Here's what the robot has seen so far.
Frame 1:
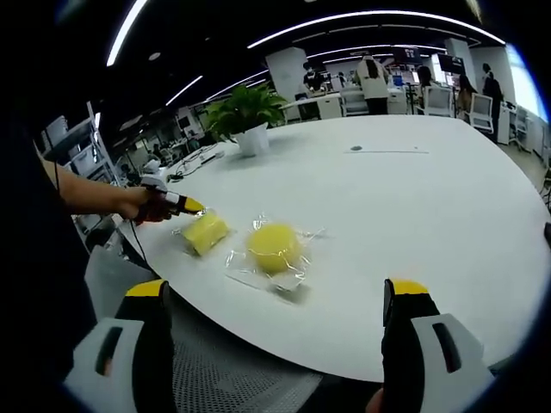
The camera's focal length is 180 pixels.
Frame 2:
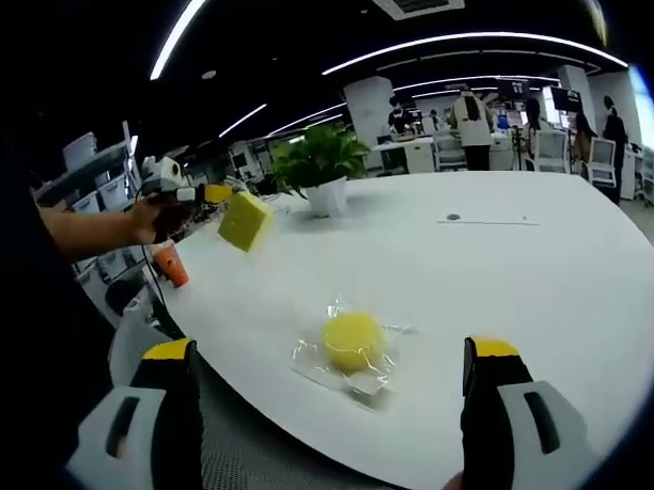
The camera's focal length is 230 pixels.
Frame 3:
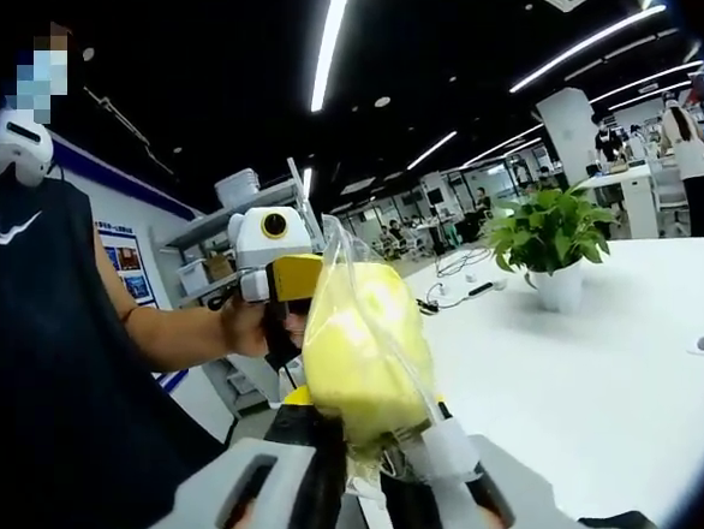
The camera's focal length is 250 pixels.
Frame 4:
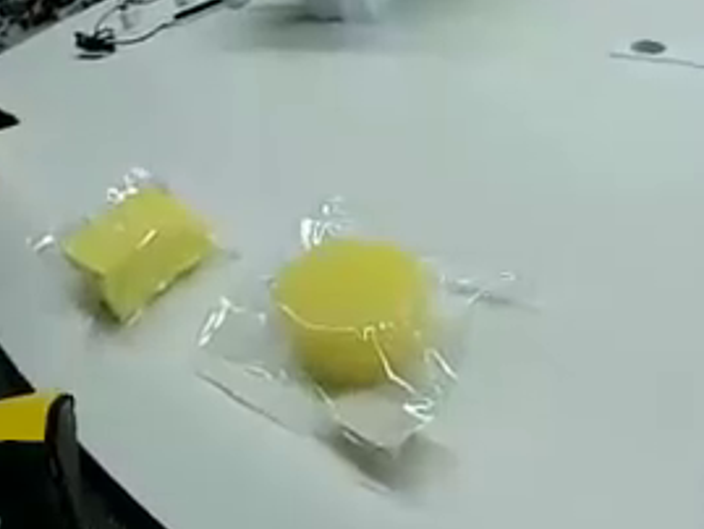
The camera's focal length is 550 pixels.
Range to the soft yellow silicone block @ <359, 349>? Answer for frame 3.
77mm
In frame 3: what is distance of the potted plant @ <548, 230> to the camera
449mm
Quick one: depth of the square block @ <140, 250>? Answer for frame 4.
350mm
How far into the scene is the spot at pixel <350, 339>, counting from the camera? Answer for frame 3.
79mm
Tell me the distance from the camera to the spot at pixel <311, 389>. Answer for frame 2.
250mm
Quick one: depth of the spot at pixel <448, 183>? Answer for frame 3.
5442mm
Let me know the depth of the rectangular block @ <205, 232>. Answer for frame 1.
351mm
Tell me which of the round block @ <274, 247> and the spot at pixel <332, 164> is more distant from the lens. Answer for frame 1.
the spot at pixel <332, 164>
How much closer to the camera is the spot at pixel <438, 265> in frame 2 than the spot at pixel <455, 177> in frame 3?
5004mm
